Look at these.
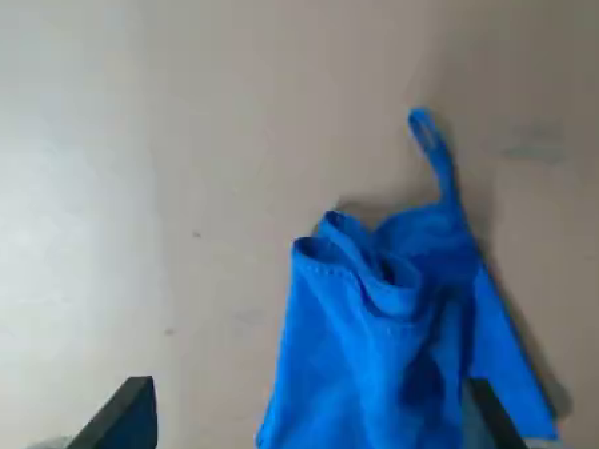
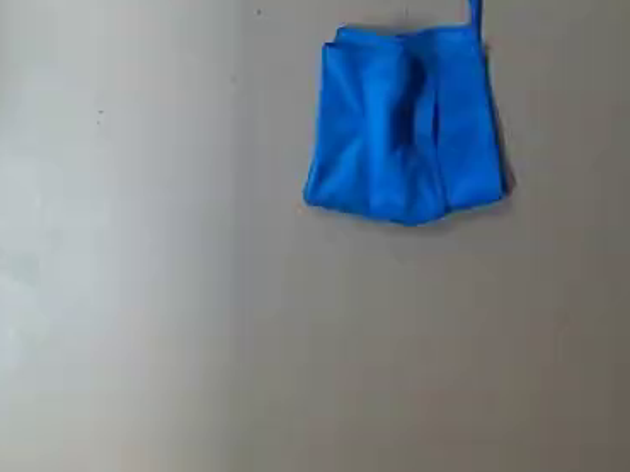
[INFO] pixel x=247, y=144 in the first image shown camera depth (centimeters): 25.1
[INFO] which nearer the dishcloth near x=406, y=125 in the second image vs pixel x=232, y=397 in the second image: dishcloth near x=406, y=125 in the second image
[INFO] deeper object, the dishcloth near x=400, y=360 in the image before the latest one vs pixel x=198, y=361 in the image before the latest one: pixel x=198, y=361 in the image before the latest one
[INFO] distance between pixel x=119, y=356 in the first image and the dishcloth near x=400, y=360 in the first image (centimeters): 15.4
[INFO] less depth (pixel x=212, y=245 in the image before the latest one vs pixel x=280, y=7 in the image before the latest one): pixel x=280, y=7 in the image before the latest one
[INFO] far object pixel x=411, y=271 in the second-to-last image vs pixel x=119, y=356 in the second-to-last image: pixel x=119, y=356 in the second-to-last image
